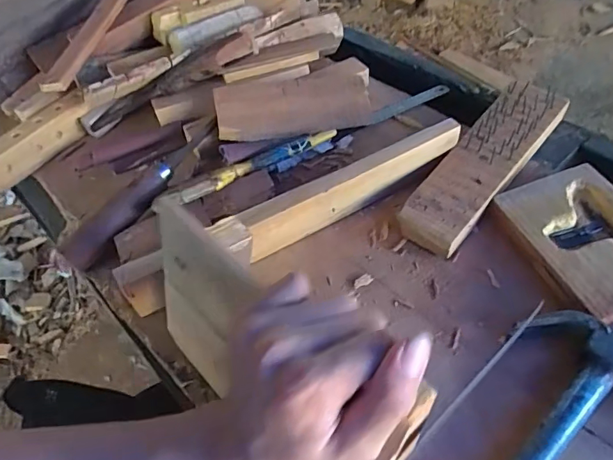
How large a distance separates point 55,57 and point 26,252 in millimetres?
1007

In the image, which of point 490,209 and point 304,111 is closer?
point 490,209

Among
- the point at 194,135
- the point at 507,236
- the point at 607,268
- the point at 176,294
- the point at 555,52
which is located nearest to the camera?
the point at 176,294

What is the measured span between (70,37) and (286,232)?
1.326 ft

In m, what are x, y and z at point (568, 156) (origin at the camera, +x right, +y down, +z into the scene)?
(0.291, -0.082, 0.539)

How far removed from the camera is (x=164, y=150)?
1.883ft

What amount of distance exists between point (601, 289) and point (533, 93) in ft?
0.813

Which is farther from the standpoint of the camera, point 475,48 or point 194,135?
point 475,48

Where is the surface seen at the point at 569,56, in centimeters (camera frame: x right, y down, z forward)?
(93.7, -62.0, 173.0)

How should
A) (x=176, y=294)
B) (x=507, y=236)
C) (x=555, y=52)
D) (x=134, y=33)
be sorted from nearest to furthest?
(x=176, y=294) → (x=507, y=236) → (x=134, y=33) → (x=555, y=52)

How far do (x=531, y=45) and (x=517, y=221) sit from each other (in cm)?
162.4

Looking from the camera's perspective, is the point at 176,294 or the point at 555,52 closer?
the point at 176,294

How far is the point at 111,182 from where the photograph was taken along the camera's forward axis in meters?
0.577

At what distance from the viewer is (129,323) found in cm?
44.2

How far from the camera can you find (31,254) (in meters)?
1.450

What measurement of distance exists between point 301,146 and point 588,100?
4.724ft

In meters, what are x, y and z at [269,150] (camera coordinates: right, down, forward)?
(-0.039, -0.084, 0.515)

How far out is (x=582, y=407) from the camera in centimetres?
33.6

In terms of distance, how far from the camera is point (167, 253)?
35.9 centimetres

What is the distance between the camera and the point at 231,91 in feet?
1.821

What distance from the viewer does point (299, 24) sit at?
25.45 inches

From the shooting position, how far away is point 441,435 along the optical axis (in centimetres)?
35.2

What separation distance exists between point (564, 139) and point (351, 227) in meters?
0.276
